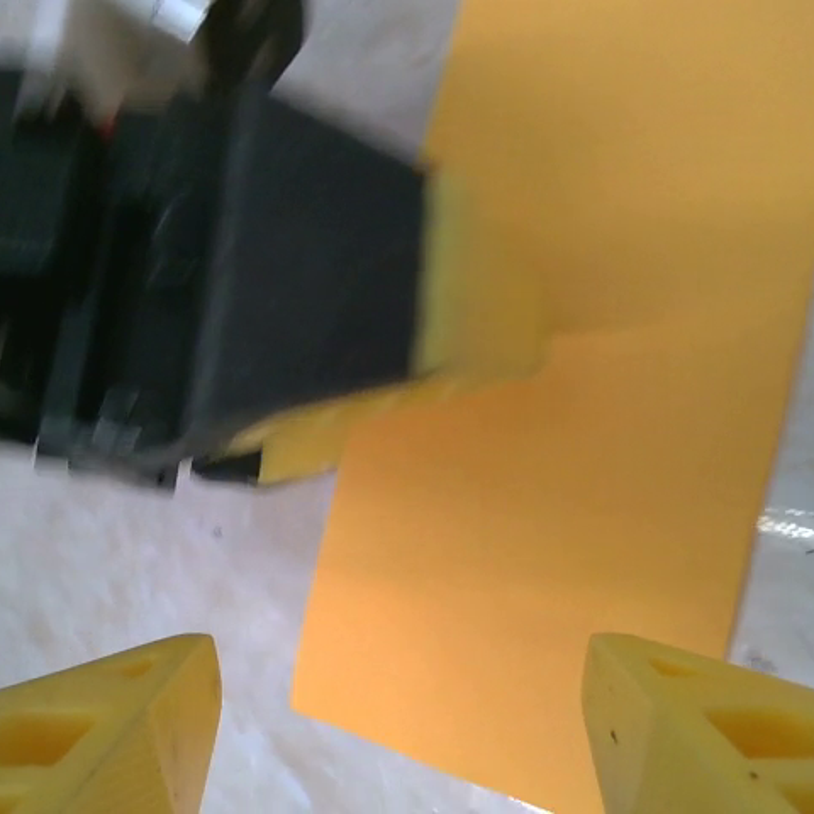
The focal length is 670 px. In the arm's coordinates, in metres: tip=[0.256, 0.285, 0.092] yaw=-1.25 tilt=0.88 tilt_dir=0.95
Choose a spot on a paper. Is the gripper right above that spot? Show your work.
Paper: at (660, 143)
Where the gripper would land: (600, 625)
Offset right in the image ≈ 0.026 m
Offset up in the image ≈ 0.118 m
Image right, in the arm's axes = (cos(yaw), sin(yaw)) = (cos(-1.25), sin(-1.25)) = (0.315, -0.949)
Image up, in the arm's axes = (-sin(yaw), cos(yaw)) = (0.949, 0.315)
Move = offset right × image right + offset up × image up = 0.026 × (0.315, -0.949) + 0.118 × (0.949, 0.315) = (0.120, 0.012) m
New position = tip + move = (0.256, 0.285) + (0.120, 0.012) = (0.376, 0.297) m
Length of the move = √(0.120² + 0.012²) = 0.121 m
Lined up (within 0.02 m)? 0.121 ≥ 0.02, so no
